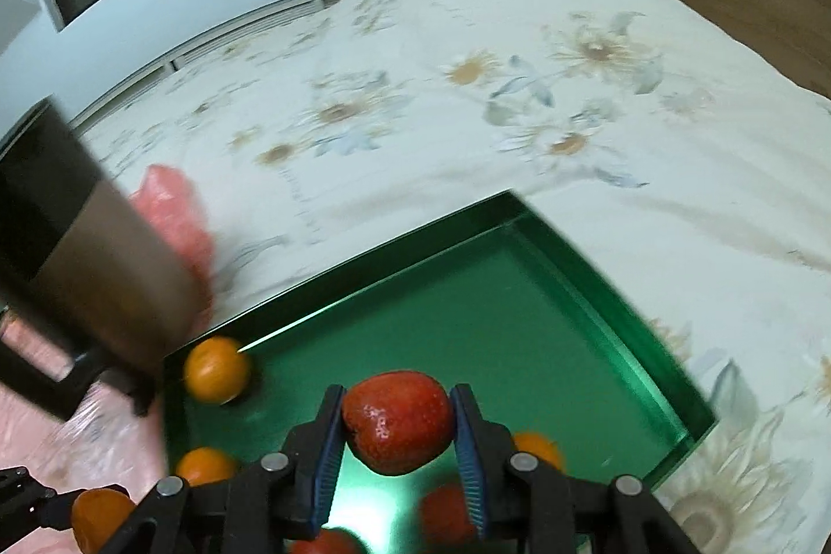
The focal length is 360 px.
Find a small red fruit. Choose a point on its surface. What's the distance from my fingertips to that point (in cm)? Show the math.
Where the fingertips would meet: at (401, 399), depth ≈ 12.9 cm
Small red fruit: at (396, 415), depth ≈ 9.7 cm
Ahead = object depth - fingertip depth = 9.7 - 12.9 = -3.2 cm
Right of the fingertips ≈ -0.1 cm
Down from the fingertips ≈ -0.4 cm
Distance = √(ahead² + right² + down²) = √((-3.2)² + (-0.1)² + (-0.4)²) = 3.2 cm
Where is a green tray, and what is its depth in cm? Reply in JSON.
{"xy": [481, 297], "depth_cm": 23.9}
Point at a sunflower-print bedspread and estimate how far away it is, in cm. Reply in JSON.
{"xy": [535, 70], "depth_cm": 37.1}
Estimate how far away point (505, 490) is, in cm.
7.1
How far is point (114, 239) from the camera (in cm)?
18.6
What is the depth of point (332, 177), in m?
0.335
